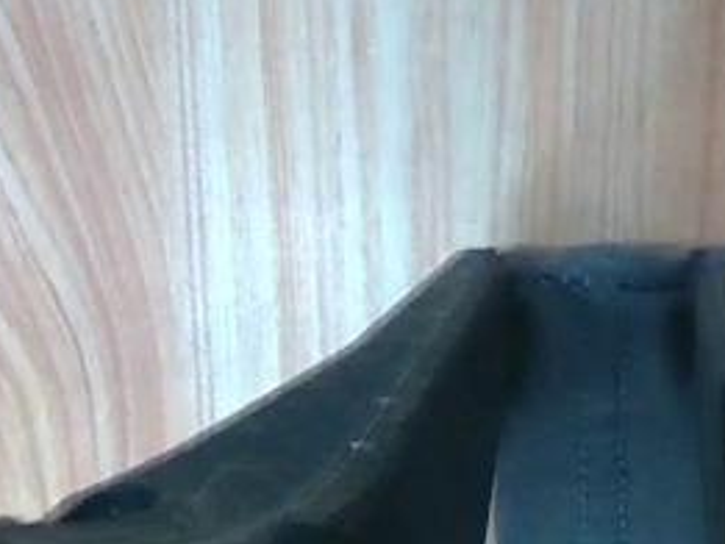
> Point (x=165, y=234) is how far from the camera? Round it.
17 cm
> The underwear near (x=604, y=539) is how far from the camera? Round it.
16 cm
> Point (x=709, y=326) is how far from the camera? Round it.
13 cm
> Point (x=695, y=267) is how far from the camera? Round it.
15 cm
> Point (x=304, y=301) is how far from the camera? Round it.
16 cm
